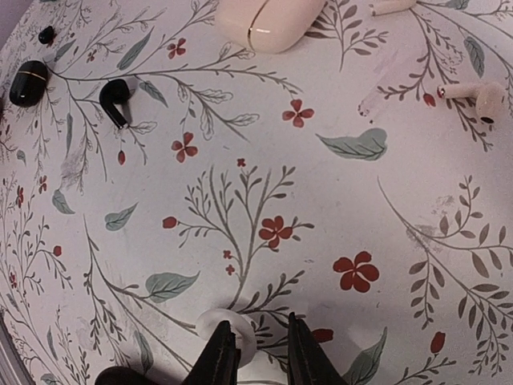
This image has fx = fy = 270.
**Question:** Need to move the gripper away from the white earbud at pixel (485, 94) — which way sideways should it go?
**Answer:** left

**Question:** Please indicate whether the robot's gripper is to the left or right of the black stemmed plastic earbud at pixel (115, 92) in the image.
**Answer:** right

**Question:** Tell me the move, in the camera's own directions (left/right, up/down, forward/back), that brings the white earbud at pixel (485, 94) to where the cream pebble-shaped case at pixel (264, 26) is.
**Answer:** 3.5 inches left; 1.1 inches up; 0.8 inches forward

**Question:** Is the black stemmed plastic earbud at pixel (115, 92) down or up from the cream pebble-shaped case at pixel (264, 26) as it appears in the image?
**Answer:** down

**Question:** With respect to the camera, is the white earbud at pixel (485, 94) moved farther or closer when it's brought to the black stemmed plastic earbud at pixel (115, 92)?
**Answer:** farther

